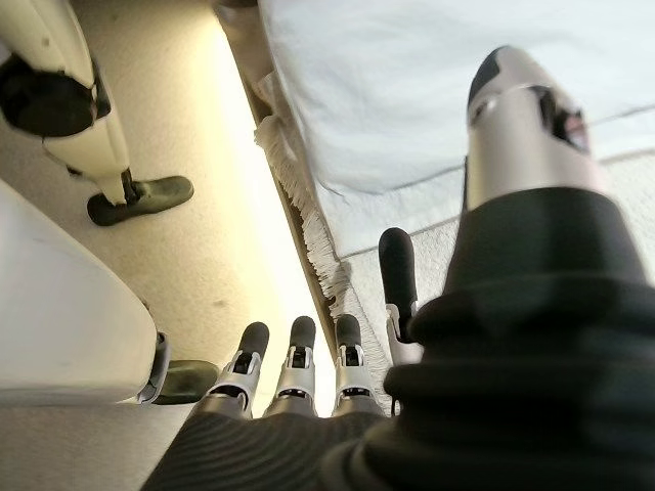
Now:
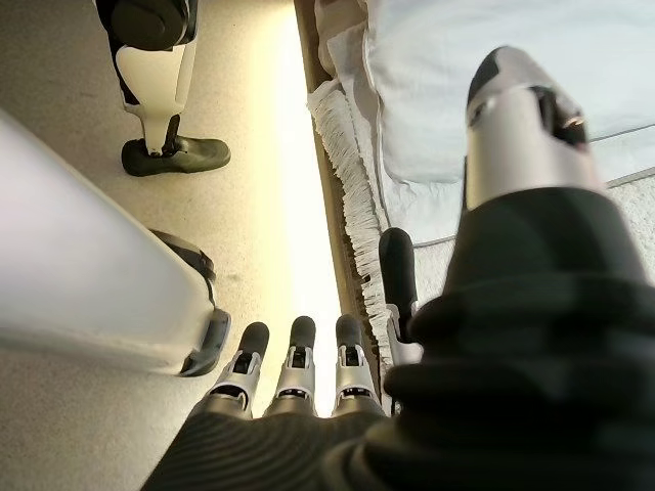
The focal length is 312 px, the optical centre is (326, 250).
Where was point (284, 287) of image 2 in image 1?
[269, 303]
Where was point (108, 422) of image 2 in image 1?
[138, 457]
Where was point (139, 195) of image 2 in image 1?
[114, 244]
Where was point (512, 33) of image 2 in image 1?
[413, 76]
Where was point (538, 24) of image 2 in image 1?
[434, 65]
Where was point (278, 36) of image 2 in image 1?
[214, 53]
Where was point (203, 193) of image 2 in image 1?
[174, 230]
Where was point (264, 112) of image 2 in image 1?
[216, 135]
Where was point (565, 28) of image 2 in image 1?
[457, 66]
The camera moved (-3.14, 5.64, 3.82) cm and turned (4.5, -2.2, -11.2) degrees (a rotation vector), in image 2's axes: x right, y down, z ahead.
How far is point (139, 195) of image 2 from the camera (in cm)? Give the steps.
Match in image 1: (114, 244)
Lens distortion: small
Without the rotation = (114, 244) rotated by (-4.5, 2.2, 11.2) degrees = (134, 229)
Shift in y = 229 - 195 = 34 px
Pixels from centre = 229 - 250 = -21 px
Depth = (focal length * move down - pixels from centre * move ahead) / shift = (312 * 5.64 - (-21) * 3.82) / 34 = (1759.68 - (-80.22)) / 34 = 1839.9 / 34 = 54.1 cm
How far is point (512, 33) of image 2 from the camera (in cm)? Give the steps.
Match in image 1: (413, 76)
Lens distortion: small
Without the rotation = (413, 76) rotated by (-4.5, 2.2, 11.2) degrees = (452, 125)
Shift in y = 125 - 33 = 92 px
Pixels from centre = 125 - 250 = -125 px
Depth = (focal length * move down - pixels from centre * move ahead) / shift = (312 * 5.64 - (-125) * 3.82) / 92 = (1759.68 - (-477.5)) / 92 = 2237.18 / 92 = 24.3 cm
